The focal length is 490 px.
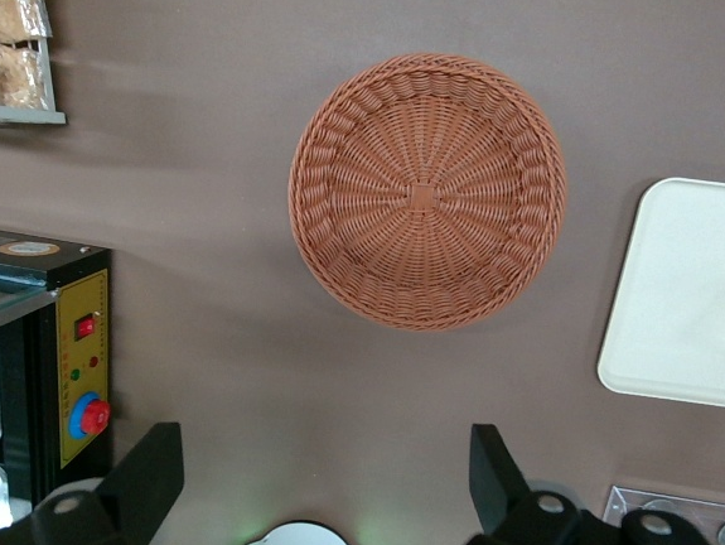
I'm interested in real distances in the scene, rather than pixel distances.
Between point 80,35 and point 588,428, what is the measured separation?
78.2 cm

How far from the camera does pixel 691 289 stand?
22.41 inches

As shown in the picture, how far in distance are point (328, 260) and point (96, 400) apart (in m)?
0.358

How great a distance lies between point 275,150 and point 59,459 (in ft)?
1.477

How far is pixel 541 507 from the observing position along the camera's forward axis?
0.101m

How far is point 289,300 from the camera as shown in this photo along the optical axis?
2.041ft

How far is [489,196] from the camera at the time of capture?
0.553m

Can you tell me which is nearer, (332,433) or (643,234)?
(643,234)

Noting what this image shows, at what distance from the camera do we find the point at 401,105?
0.536m

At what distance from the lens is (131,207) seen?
61.0 cm

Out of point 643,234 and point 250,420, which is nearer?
point 643,234

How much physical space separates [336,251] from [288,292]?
9.0 centimetres

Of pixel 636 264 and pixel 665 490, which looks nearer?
pixel 636 264

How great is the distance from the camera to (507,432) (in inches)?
25.22

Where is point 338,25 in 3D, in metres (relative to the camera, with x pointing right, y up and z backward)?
(-0.026, 0.270, -0.535)

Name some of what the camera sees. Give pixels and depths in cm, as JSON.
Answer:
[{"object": "tray", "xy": [678, 307], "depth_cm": 57.6}, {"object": "basket", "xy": [327, 192], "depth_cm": 56.8}]

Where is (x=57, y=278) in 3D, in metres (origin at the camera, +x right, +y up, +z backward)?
(-0.329, -0.006, -0.526)

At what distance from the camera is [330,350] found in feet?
2.079
